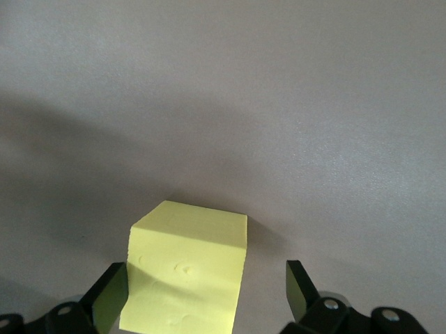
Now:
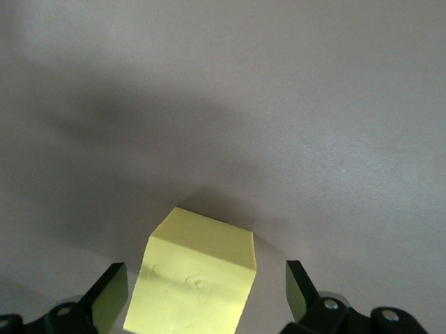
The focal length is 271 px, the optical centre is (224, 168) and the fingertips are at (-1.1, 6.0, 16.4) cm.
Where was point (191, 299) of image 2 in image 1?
[184, 288]
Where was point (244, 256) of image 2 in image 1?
[234, 236]
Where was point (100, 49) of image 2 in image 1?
[90, 51]
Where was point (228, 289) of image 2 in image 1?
[219, 274]
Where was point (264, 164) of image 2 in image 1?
[261, 159]
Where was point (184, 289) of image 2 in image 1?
[174, 279]
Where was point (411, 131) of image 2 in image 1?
[410, 114]
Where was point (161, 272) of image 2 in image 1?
[148, 263]
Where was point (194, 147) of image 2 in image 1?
[188, 144]
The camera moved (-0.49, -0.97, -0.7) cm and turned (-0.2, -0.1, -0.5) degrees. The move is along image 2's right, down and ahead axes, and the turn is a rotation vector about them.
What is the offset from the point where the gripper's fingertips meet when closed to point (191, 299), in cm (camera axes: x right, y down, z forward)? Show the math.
Same point in image 1: (184, 288)
Lens distortion: small
Corrected for the turn = (184, 288) rotated by (0.2, 0.1, 0.5) degrees = (184, 286)
Disparity in y = 286 − 299 = -13 px
Pixels from centre = 286 − 168 = 118 px
Depth = (focal length × move down − pixels from centre × move ahead) ÷ disparity = (271 × (-0.97) − 118 × (-0.7)) ÷ (-13) = (-262.87 − (-82.6)) ÷ (-13) = -180.27 ÷ (-13) = 13.9 cm
Right of the camera = (x − centre x) × depth ÷ focal length = (191 − 224) × 13.9 ÷ 271 = -1.7 cm
Down from the camera = (y − centre y) × depth ÷ focal length = (299 − 168) × 13.9 ÷ 271 = 6.7 cm
From the fingertips = (right, down, depth) − fingertips = (-1.7, 6.7, 13.9) − (-1.1, 6.0, 16.4) = (-0.6, 0.7, -2.5) cm
Between the fingers? maybe
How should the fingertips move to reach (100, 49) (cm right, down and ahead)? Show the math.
Same point in image 1: (90, 51)
Lens distortion: too large to triangulate
Depth by eye ≈ 19.5 cm
Right of the camera ≈ -9.1 cm
Down from the camera ≈ -8.6 cm
From the fingertips = (right, down, depth) − fingertips = (-9.1, -8.6, 19.5) − (-1.1, 6.0, 16.4) = (-8.0, -14.6, 3.1) cm
Between the fingers? no
